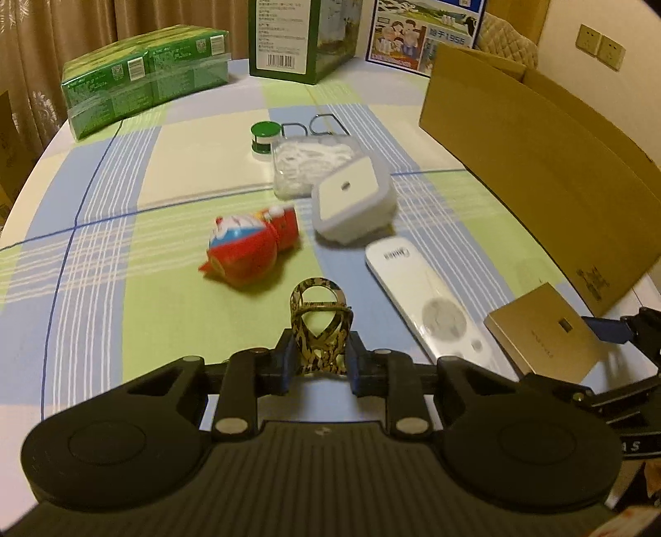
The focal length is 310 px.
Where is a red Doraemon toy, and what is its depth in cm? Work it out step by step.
Position in the image: (246, 243)
Endpoints: (242, 215), (254, 280)
Size in pixels = sqrt((254 - 242)**2 + (280 - 215)**2) = 66 px
True size ~ 4.1 cm
Depth = focal length * true size / size in pixels = 310 * 4.1 / 66 = 19.3 cm
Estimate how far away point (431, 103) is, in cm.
34.3
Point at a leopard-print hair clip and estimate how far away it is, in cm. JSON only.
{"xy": [320, 351], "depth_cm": 14.8}
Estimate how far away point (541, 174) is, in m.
0.231
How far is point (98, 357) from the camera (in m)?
0.156
